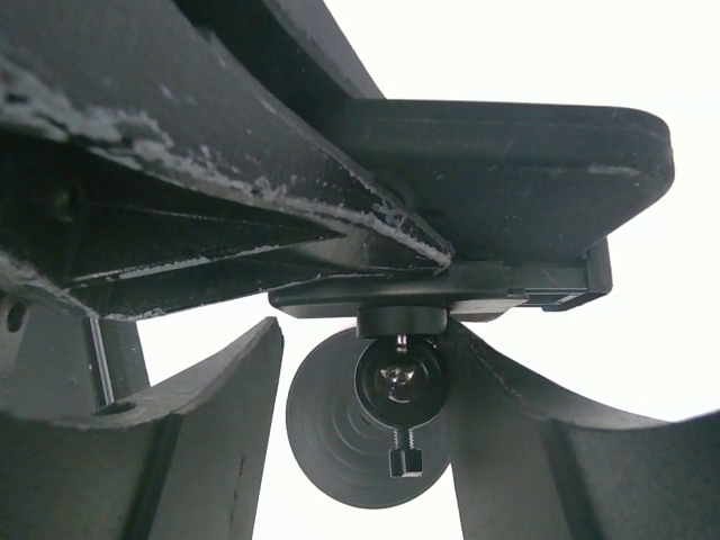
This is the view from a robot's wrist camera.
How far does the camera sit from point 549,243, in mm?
around 110 millimetres
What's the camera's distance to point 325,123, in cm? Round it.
around 8 centimetres
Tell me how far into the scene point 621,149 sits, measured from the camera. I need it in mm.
around 78 millimetres
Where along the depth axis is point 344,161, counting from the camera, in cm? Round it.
around 7 centimetres
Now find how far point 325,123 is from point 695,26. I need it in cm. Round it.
around 45 centimetres
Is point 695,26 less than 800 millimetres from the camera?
yes
